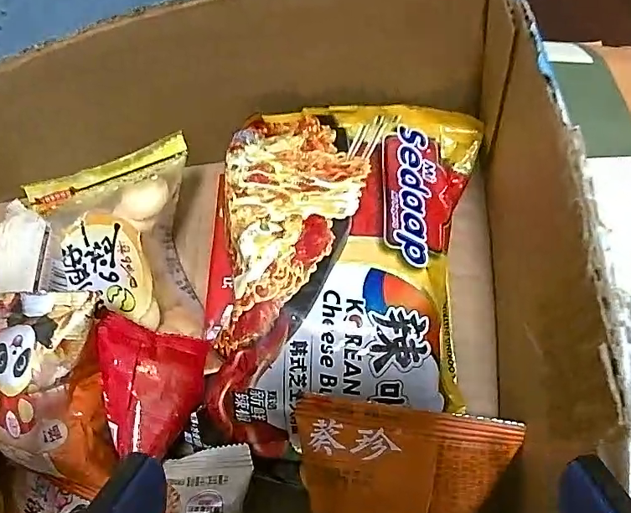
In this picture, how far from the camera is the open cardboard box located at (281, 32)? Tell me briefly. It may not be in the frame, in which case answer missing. From the lens, the open cardboard box located at (281, 32) is about 0.190m away.
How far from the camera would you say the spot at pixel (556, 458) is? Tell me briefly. The camera is separated from the spot at pixel (556, 458) by 0.131m.
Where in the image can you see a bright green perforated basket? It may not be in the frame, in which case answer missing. missing
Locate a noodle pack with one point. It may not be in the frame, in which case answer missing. (357, 258)
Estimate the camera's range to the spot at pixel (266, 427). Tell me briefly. Relative to the camera, the spot at pixel (266, 427) sits at a depth of 0.189m.
